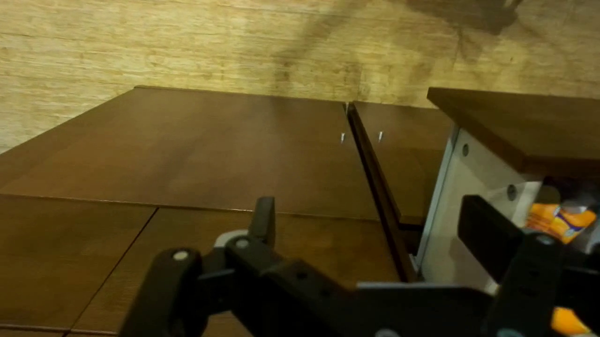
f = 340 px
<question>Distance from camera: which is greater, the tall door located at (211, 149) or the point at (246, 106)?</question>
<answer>the point at (246, 106)</answer>
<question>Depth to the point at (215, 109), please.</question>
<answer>approximately 100.5 cm</answer>
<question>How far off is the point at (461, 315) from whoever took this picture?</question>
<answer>approximately 8.5 cm</answer>
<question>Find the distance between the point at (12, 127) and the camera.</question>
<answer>approximately 127.7 cm</answer>
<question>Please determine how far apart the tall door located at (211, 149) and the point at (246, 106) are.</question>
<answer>approximately 33.6 cm</answer>
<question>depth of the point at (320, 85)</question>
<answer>approximately 118.6 cm</answer>
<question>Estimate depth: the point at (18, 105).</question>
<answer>approximately 123.8 cm</answer>
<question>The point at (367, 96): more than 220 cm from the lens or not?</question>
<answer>no</answer>
